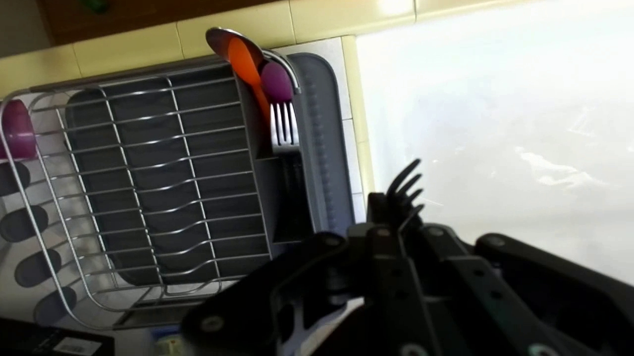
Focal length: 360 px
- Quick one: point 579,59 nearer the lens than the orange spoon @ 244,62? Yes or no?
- No
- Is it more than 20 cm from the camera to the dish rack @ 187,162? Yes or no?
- Yes
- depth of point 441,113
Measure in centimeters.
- 65.8 cm
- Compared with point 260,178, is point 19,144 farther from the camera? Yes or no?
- Yes
